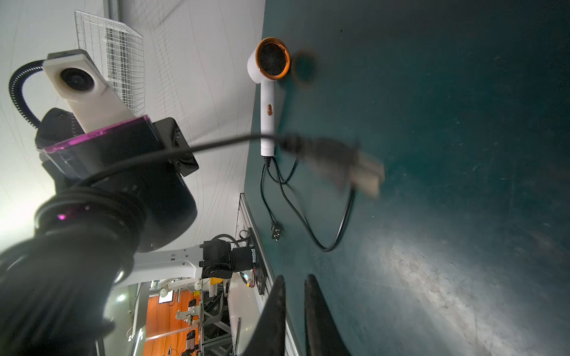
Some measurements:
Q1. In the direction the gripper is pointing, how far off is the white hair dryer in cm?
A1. 42.8 cm

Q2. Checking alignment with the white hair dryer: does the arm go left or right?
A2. left

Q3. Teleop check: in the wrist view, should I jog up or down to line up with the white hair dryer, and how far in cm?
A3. up 10.2 cm

